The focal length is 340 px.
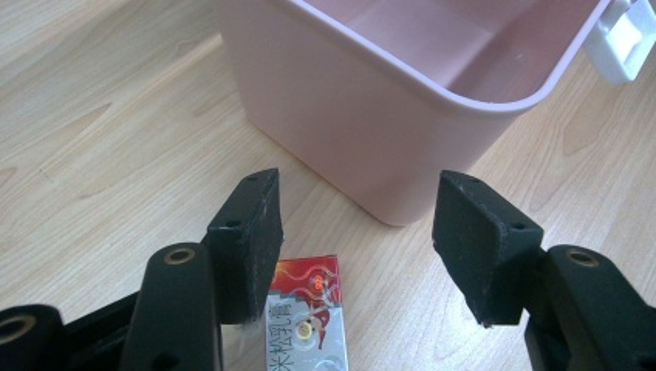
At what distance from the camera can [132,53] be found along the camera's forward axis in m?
0.268

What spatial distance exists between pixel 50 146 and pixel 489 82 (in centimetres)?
33.0

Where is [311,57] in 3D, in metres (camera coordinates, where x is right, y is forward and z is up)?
(-0.006, 0.132, 0.050)

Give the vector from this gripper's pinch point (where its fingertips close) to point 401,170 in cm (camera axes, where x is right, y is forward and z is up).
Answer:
(2.3, 3.8, 1.4)

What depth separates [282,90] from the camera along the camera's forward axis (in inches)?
6.63

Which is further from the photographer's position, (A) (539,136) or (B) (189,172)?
(A) (539,136)

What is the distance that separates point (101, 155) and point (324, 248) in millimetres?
165

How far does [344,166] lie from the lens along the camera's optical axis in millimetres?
187

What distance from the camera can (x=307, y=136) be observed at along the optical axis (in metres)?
0.191

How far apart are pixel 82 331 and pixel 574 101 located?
334 millimetres

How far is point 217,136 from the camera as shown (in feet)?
0.780

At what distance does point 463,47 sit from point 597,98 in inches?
4.54

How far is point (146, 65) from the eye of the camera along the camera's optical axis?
0.861 ft

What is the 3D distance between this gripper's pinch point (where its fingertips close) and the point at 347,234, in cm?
10.2

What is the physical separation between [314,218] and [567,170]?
0.185 meters

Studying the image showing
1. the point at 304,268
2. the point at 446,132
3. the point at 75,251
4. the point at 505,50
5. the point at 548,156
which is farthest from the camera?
the point at 505,50

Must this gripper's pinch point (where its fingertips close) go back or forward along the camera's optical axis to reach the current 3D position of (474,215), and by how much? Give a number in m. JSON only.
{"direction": "back", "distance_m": 0.032}

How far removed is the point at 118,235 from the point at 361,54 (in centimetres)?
18.4

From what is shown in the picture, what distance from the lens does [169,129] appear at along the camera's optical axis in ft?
0.783

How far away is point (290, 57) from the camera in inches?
5.62

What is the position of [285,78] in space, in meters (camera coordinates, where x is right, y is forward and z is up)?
(-0.020, 0.158, 0.051)

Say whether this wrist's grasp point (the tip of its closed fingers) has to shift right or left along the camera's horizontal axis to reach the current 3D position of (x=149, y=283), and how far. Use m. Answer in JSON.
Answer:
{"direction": "left", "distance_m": 0.043}

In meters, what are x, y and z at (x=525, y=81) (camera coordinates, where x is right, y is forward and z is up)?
(0.162, 0.274, 0.086)

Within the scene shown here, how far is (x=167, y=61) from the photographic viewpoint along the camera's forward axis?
0.871 feet

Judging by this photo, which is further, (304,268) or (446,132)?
(304,268)

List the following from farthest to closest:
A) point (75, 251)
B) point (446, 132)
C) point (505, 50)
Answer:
point (505, 50), point (75, 251), point (446, 132)
